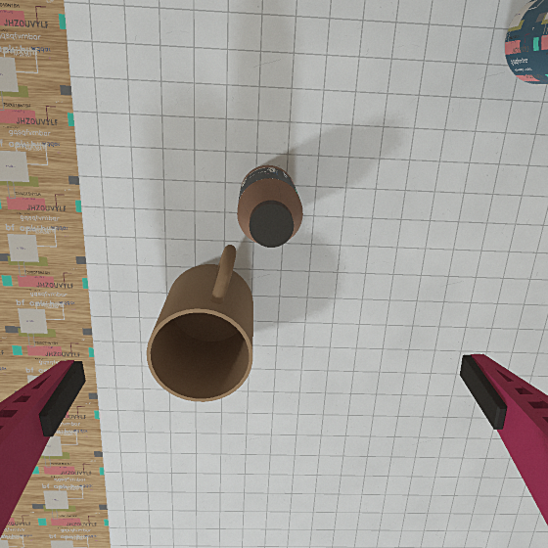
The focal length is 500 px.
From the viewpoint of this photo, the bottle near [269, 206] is 330 mm away.
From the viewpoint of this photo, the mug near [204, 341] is 483 mm away.
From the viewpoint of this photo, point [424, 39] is 401 mm away.
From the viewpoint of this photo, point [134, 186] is 433 mm away.
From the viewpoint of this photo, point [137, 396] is 508 mm away.
